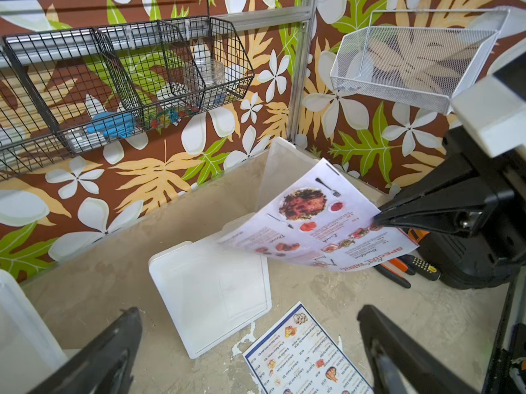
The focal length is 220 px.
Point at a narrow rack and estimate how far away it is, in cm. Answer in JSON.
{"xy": [155, 76], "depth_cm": 48.1}
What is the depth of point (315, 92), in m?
0.783
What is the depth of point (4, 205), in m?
0.417
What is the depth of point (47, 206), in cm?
46.7
